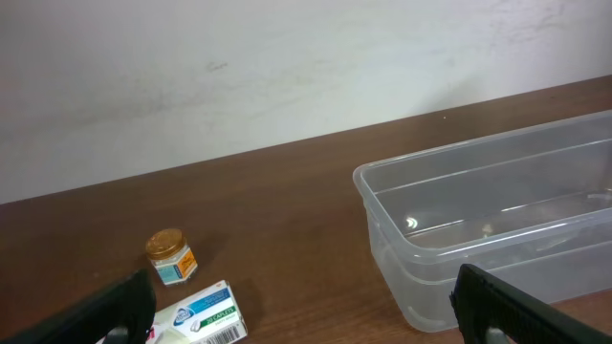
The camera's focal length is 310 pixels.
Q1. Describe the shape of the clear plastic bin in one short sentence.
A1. It is a long rectangular tub with rounded corners.

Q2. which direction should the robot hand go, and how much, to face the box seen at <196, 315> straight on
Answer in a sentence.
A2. The horizontal and vertical correction to target the box seen at <196, 315> is 9.3 cm left and 15.0 cm down.

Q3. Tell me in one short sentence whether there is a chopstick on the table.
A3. No, there is no chopstick on the table.

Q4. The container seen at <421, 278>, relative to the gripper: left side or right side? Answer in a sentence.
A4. The lateral correction needed for the container seen at <421, 278> is to the right.

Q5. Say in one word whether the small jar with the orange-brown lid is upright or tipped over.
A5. Upright

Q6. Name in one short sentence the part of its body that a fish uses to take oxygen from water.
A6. A fish uses its gills to take oxygen from water.

